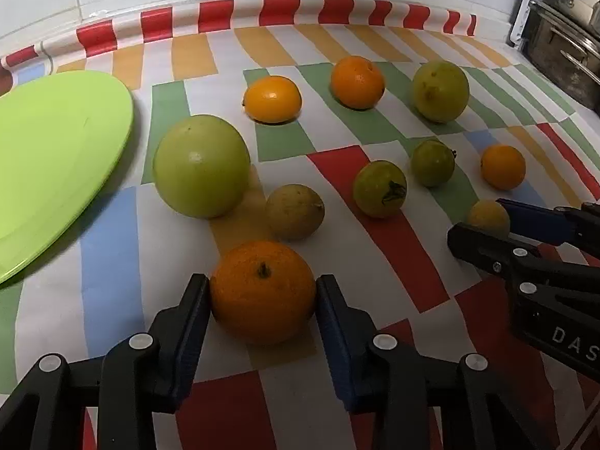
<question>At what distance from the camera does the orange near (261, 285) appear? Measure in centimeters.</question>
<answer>About 10.3 centimeters</answer>
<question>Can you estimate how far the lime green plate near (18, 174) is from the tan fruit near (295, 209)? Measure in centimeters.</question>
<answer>About 19.1 centimeters</answer>
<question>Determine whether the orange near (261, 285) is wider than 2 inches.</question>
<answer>No</answer>
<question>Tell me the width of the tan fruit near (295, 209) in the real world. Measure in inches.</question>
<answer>About 1.1 inches</answer>
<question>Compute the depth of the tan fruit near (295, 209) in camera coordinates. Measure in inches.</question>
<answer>About 5.4 inches</answer>
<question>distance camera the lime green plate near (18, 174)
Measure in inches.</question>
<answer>About 6.8 inches</answer>
